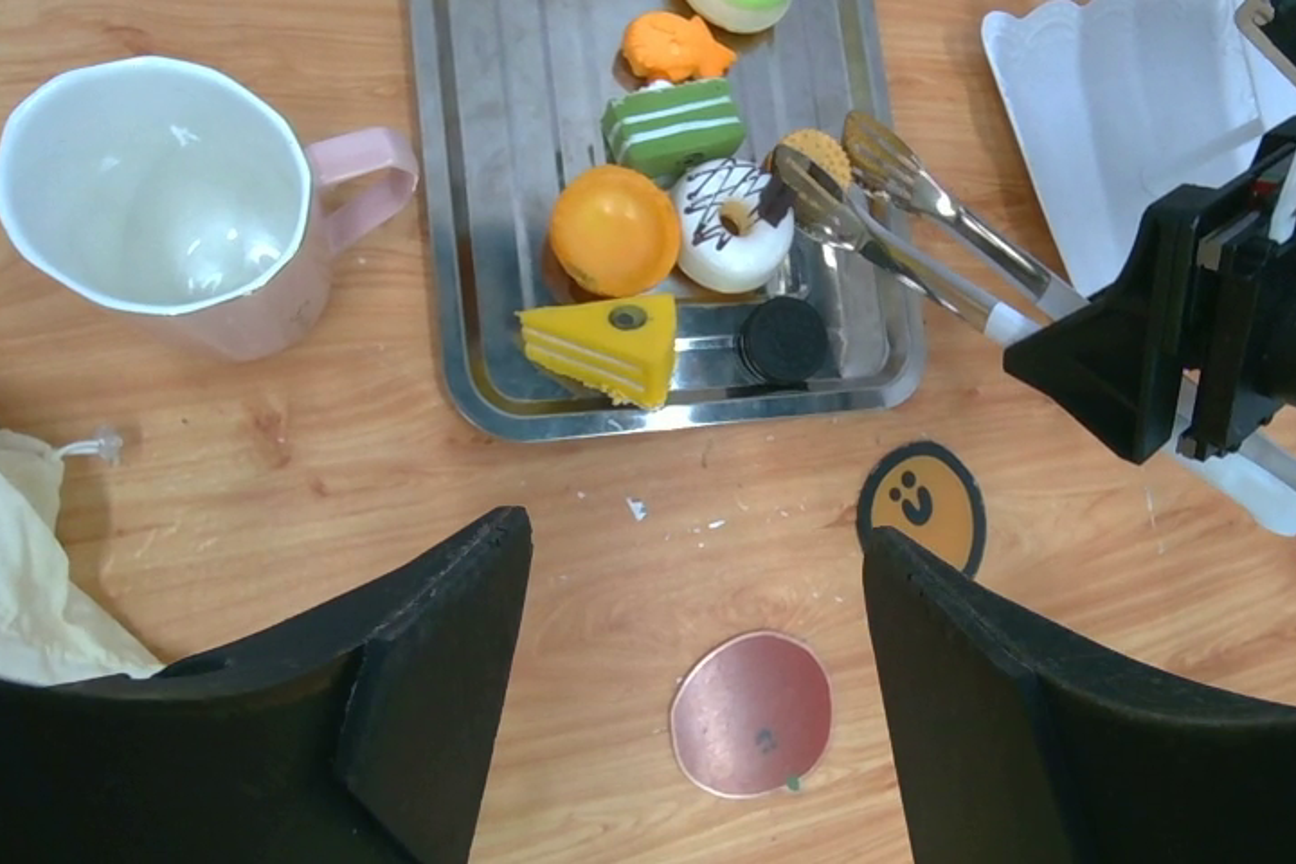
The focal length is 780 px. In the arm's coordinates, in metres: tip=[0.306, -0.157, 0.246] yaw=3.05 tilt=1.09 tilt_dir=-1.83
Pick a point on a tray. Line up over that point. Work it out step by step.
Tray: at (519, 71)
Spot straight below the gripper: (550, 564)
Gap right in the picture ~ -0.031 m
Gap up in the picture ~ 0.244 m
Picture right, in the arm's axes = (cos(yaw), sin(yaw)) = (cos(3.05), sin(3.05)) = (-0.996, 0.091)
Picture up, in the arm's axes = (-sin(yaw), cos(yaw)) = (-0.091, -0.996)
Move = gap right * picture right + gap up * picture up = -0.031 * (-0.996, 0.091) + 0.244 * (-0.091, -0.996) = (0.009, -0.246) m
New position = tip + move = (0.306, -0.157) + (0.009, -0.246) = (0.315, -0.403) m
Length of the move = sqrt(0.009**2 + (-0.246)**2) = 0.246 m
Lined up before moving (within 0.02 m)? 0.246 >= 0.02, so no
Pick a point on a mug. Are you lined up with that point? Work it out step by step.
Mug: at (159, 179)
Spot straight below the gripper: (550, 564)
Gap right in the picture ~ -0.161 m
Gap up in the picture ~ 0.136 m
Picture right, in the arm's axes = (cos(yaw), sin(yaw)) = (cos(3.05), sin(3.05)) = (-0.996, 0.091)
Picture up, in the arm's axes = (-sin(yaw), cos(yaw)) = (-0.091, -0.996)
Move = gap right * picture right + gap up * picture up = -0.161 * (-0.996, 0.091) + 0.136 * (-0.091, -0.996) = (0.148, -0.150) m
New position = tip + move = (0.306, -0.157) + (0.148, -0.150) = (0.454, -0.307) m
Length of the move = sqrt(0.148**2 + (-0.150)**2) = 0.211 m
Lined up (within 0.02 m)? 0.211 >= 0.02, so no
